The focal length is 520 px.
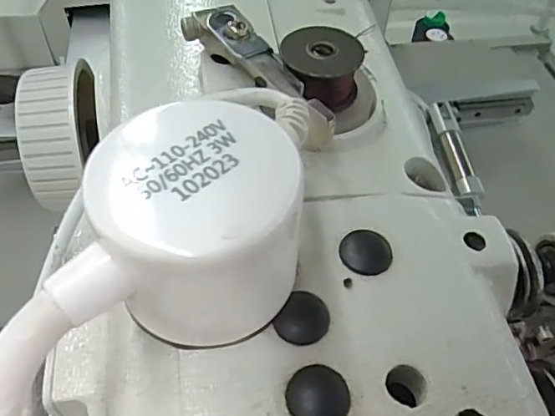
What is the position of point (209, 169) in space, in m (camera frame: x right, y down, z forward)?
(-0.012, -0.007, 0.094)

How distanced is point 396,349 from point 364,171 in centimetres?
5.2

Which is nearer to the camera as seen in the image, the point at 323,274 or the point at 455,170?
the point at 323,274

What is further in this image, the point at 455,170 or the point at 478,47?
the point at 478,47

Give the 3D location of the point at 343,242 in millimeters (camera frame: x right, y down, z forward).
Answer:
(16, 8, 125)

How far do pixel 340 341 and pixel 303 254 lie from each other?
0.023m

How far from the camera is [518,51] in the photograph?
67.0cm

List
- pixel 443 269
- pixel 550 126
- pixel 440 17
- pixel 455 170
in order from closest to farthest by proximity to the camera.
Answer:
pixel 443 269, pixel 455 170, pixel 550 126, pixel 440 17

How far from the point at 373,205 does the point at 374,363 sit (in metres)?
0.042

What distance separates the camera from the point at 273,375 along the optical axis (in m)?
0.104

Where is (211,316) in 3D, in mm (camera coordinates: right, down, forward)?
(-13, 21, 103)

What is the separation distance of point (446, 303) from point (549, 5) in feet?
3.111

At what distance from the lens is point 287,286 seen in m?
0.113

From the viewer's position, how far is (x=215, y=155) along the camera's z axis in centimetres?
9.6

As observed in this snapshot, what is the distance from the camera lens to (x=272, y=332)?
0.110 metres

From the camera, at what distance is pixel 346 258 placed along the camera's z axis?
0.122 m

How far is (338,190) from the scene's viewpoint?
137 mm

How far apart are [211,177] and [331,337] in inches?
1.71

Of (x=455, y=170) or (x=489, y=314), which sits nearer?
(x=489, y=314)

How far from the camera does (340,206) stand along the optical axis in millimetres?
132

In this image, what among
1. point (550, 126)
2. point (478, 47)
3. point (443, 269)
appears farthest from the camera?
point (478, 47)

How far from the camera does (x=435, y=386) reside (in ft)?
0.340

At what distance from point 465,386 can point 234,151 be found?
64 mm
